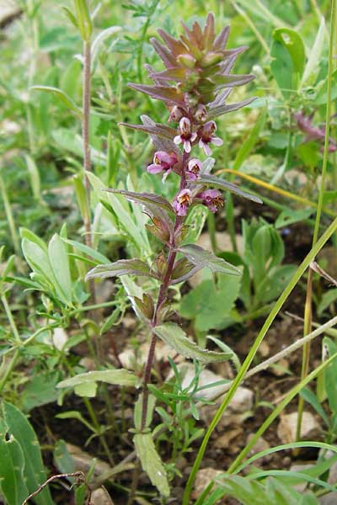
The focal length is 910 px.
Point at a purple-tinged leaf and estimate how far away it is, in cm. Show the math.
Pixel: (187, 344)
Edges: (154, 327), (226, 360)
Size in the image = sqrt((226 - 154)^2 + (360 - 327)^2) = 79 px
Real size: about 2.6 cm
Distance from the camera = focal length * real size / size in the image = 910 * 2.6 / 79 = 29.9 cm
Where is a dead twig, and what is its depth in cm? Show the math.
Pixel: (61, 476)
Edges: (22, 502), (86, 482)
Size in the image = sqrt((86 - 22)^2 + (502 - 482)^2) = 67 px
Real size: about 2.4 cm
Distance from the camera = focal length * real size / size in the image = 910 * 2.4 / 67 = 32.6 cm
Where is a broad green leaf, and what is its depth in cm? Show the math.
Pixel: (103, 378)
Edges: (57, 384), (137, 377)
Size in the image = sqrt((137 - 57)^2 + (384 - 377)^2) = 80 px
Real size: about 2.9 cm
Distance from the camera = focal length * real size / size in the image = 910 * 2.9 / 80 = 33.0 cm
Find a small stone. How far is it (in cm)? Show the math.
Pixel: (291, 427)
Edges: (277, 429), (318, 425)
Size in the image = sqrt((318 - 277)^2 + (429 - 425)^2) = 41 px
Real size: about 1.7 cm
Distance from the camera = focal length * real size / size in the image = 910 * 1.7 / 41 = 37.7 cm
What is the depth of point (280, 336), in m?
0.41
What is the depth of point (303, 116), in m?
0.41
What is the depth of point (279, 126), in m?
0.42
